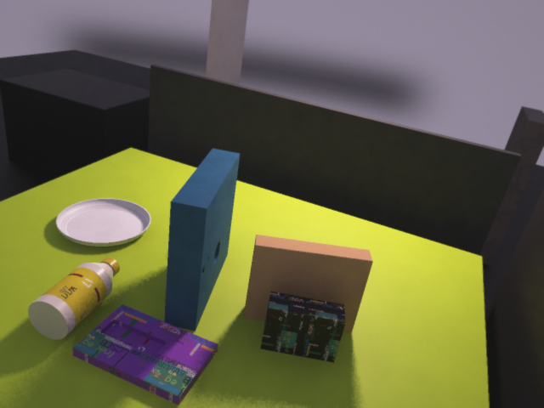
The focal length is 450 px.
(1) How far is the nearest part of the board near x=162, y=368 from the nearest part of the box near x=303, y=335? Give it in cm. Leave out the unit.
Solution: 6.1
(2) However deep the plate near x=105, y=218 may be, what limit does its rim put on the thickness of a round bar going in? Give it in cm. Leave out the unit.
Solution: 16.2
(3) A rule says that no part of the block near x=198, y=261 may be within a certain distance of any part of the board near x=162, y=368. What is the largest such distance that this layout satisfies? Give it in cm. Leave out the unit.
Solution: 0.8
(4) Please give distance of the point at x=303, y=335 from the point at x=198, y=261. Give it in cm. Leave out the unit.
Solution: 17.5
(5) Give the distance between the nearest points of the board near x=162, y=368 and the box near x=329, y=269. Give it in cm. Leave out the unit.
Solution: 7.9
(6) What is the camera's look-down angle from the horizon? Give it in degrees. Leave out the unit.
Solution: 27
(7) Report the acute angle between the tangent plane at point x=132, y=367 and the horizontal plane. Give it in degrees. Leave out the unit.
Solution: 0
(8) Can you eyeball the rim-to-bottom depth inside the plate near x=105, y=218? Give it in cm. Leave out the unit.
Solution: 1.6
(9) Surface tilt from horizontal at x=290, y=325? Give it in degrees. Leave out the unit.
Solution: 90
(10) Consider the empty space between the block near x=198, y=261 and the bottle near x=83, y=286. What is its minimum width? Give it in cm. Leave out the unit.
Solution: 8.8
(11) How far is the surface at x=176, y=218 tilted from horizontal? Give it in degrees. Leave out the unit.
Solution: 90
